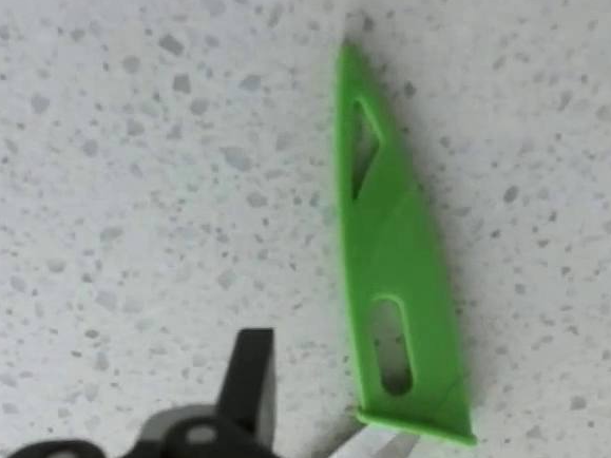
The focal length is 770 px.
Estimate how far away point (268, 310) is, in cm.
18.9
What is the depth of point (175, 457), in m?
0.110
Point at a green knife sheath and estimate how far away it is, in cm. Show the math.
Pixel: (405, 248)
Edges: (371, 68), (416, 435)
Size in pixels = √((416 − 371)² + (435 − 68)²) = 370 px
Actual size ≈ 8.9 cm
Distance = focal length × actual size ÷ size in pixels = 770 × 8.9 ÷ 370 = 18.5 cm
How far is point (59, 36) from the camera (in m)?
0.162
